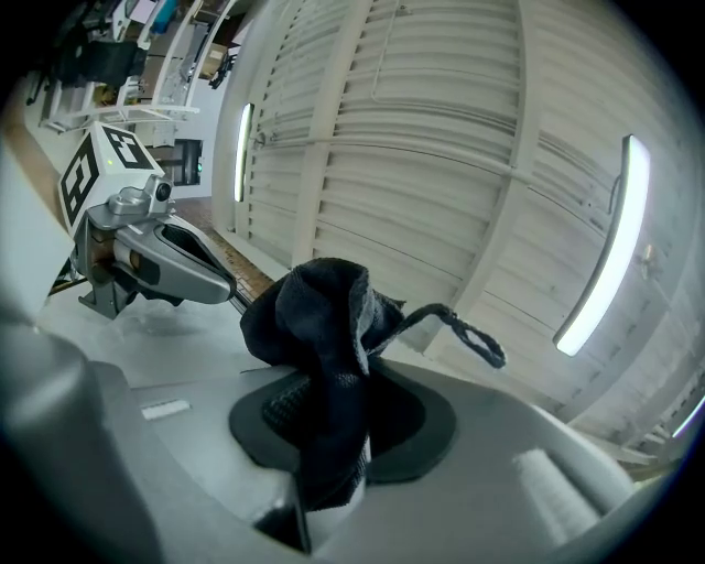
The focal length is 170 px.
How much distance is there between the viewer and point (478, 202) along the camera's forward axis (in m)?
0.780

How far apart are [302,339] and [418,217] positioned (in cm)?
112.4

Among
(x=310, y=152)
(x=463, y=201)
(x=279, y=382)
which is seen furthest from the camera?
(x=310, y=152)

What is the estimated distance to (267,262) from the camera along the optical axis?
5.911 feet

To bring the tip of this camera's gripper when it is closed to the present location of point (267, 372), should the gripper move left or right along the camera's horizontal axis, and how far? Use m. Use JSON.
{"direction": "left", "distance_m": 0.034}

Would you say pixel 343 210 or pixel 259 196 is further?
pixel 259 196

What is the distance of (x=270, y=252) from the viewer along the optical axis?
6.894 ft

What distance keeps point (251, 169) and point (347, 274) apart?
8.887 feet

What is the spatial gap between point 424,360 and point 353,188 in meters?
1.354

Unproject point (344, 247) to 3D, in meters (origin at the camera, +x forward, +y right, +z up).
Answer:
(1.409, -0.052, 0.268)

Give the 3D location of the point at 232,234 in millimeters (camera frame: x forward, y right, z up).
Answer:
(2275, -1849, 702)

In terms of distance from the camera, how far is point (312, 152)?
1115mm

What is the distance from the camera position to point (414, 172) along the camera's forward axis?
0.930 m

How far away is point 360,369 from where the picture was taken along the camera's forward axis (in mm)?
76

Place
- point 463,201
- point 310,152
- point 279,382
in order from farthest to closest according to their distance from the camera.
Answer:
point 310,152
point 463,201
point 279,382

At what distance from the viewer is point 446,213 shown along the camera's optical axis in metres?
0.905

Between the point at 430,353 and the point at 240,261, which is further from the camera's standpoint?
the point at 240,261

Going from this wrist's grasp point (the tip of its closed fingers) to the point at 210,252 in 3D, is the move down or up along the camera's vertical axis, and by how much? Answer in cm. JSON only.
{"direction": "up", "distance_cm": 7.6}

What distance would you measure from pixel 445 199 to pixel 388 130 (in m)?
0.631

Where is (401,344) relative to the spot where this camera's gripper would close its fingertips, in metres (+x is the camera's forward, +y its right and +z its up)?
(0.999, 0.368, -0.411)

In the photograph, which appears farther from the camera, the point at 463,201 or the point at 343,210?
the point at 343,210

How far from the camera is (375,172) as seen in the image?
1.071 metres

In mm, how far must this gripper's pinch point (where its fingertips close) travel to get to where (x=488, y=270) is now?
929

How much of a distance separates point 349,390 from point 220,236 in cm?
291.4

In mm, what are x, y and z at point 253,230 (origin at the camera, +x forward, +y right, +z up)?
(2221, -1424, 707)

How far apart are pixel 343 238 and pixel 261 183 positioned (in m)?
1.464

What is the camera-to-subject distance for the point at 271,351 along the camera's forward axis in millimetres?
101
